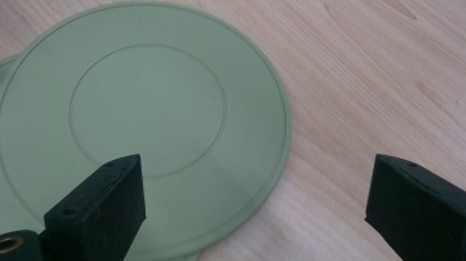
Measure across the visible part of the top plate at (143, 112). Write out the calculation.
True span: about 15.5 cm
Edge pixels: (15, 70), (275, 182)
Span in pixels = sqrt((275 - 15)^2 + (182 - 70)^2) = 283 px
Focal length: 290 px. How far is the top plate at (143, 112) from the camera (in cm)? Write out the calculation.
Depth = focal length * true span / span in pixels = 290 * 15.5 / 283 = 15.9 cm
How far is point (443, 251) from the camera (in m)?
0.068
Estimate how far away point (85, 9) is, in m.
0.194
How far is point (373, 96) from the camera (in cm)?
19.6
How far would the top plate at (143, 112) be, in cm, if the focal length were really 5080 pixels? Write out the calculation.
Depth = focal length * true span / span in pixels = 5080 * 15.5 / 283 = 278.2 cm
